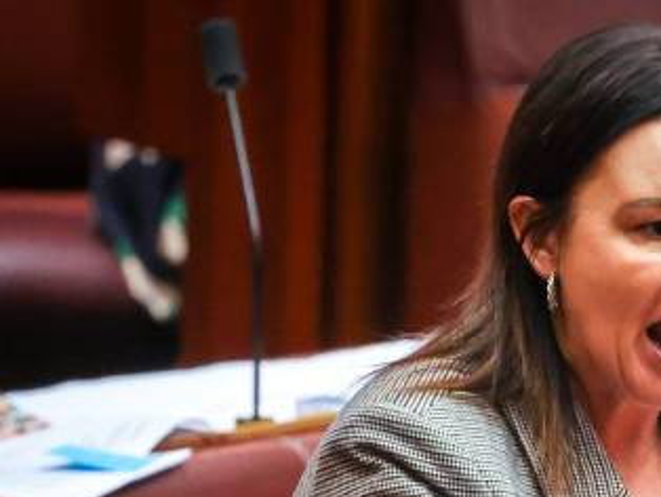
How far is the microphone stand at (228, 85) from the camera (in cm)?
1271.7
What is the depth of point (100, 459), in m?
12.191
